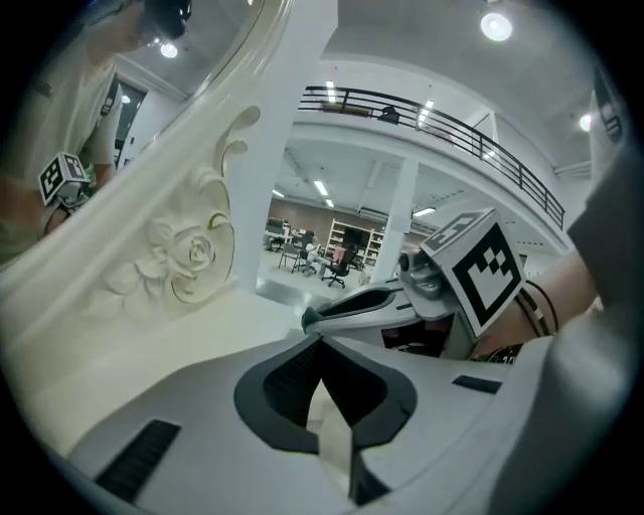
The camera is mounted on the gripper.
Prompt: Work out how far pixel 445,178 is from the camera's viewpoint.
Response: 1919 mm

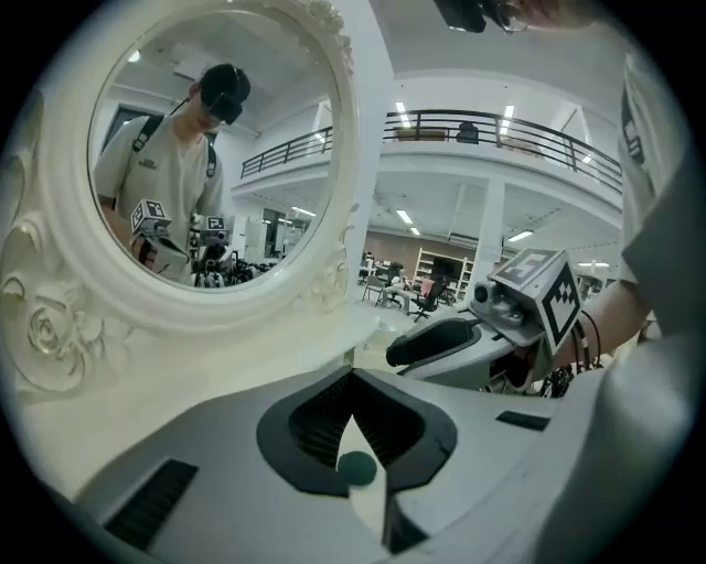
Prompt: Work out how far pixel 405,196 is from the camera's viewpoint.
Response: 3428 mm

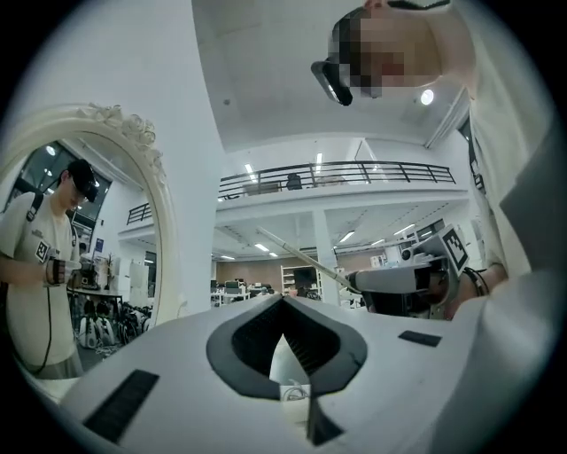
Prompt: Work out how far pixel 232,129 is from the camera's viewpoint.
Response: 3444 mm

